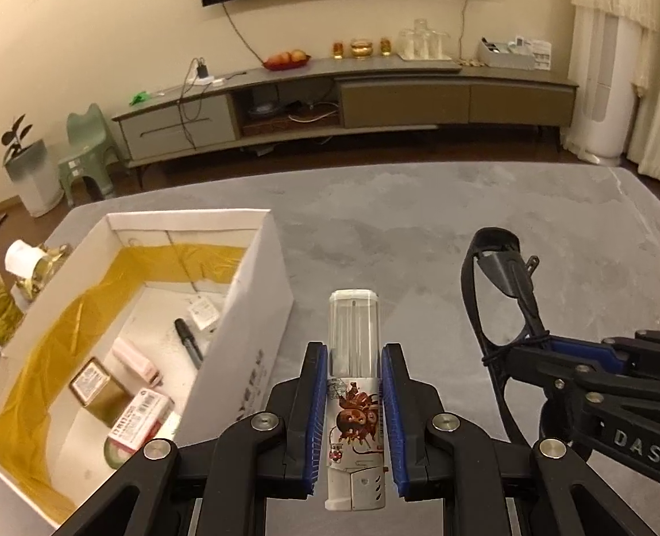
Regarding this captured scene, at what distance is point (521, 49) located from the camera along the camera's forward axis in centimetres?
141.0

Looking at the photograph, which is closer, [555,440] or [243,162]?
[555,440]

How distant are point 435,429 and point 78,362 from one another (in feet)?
1.33

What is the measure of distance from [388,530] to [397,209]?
1.369 ft

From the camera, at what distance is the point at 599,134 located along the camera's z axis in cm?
133.2

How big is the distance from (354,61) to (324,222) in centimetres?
135.2

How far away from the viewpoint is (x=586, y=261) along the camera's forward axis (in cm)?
38.6

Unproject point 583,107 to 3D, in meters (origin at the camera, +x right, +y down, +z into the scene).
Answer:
(1.273, -0.815, 1.319)

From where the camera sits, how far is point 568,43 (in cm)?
138.2

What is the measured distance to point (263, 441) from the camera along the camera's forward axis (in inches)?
2.95

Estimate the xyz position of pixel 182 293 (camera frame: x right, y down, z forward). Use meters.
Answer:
(-0.190, 0.033, 0.428)

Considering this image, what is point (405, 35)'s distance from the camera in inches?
54.98

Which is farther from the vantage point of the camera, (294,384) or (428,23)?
(428,23)

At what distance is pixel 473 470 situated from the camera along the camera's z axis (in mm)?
62

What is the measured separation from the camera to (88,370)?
0.29 meters

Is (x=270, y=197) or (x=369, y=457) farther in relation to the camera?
(x=270, y=197)

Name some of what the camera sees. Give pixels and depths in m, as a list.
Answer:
- box (263, 307): 0.311 m
- desk (556, 238): 0.426 m

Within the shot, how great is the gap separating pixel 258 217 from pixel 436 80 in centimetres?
137.9
